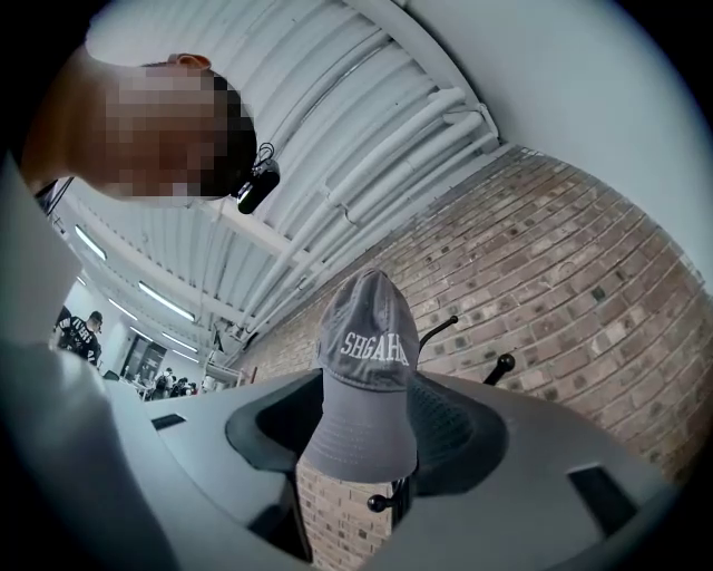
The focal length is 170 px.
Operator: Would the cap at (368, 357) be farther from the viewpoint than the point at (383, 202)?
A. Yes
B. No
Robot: B. No
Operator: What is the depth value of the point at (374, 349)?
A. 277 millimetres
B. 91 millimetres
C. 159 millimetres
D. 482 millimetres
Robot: C. 159 millimetres
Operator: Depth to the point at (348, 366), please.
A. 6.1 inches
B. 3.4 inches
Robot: A. 6.1 inches
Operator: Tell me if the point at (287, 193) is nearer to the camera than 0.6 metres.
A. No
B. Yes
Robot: A. No
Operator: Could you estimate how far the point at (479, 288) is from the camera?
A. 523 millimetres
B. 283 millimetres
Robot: A. 523 millimetres
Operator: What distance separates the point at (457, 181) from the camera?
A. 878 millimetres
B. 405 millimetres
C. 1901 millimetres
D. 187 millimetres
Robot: A. 878 millimetres
